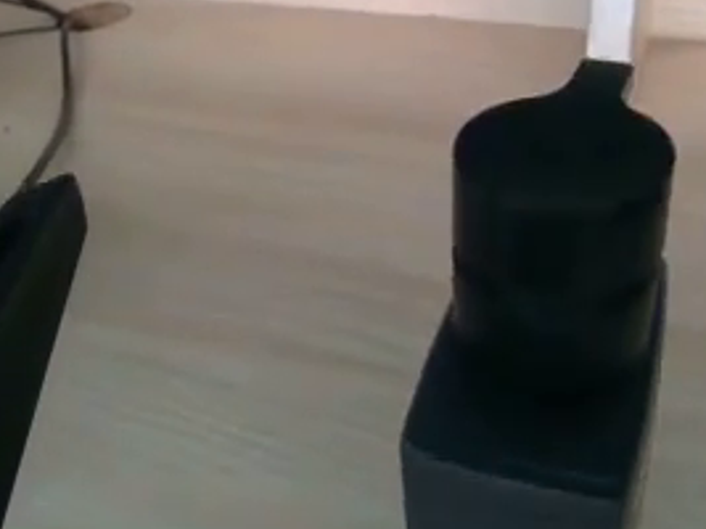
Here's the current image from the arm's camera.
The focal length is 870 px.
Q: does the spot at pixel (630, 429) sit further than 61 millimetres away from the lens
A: Yes.
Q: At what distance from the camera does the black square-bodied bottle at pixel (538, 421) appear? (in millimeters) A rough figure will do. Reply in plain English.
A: Relative to the camera, the black square-bodied bottle at pixel (538, 421) sits at a depth of 129 millimetres.
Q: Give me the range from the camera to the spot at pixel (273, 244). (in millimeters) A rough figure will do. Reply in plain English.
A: The range from the camera to the spot at pixel (273, 244) is 359 millimetres.
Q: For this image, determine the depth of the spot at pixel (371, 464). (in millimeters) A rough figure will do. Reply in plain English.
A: The spot at pixel (371, 464) appears at a camera distance of 263 millimetres.
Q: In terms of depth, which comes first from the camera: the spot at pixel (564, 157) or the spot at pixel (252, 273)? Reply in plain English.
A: Comparing the spot at pixel (564, 157) and the spot at pixel (252, 273), the smaller distance from the camera belongs to the spot at pixel (564, 157).
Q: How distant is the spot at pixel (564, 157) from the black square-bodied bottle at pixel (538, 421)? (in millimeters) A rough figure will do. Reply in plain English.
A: From the black square-bodied bottle at pixel (538, 421) to the spot at pixel (564, 157) it is 39 millimetres.
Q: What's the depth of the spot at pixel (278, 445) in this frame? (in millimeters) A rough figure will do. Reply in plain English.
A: The distance between the lens and the spot at pixel (278, 445) is 273 millimetres.
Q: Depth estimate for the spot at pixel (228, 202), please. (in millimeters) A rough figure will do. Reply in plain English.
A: Relative to the camera, the spot at pixel (228, 202) sits at a depth of 387 millimetres.
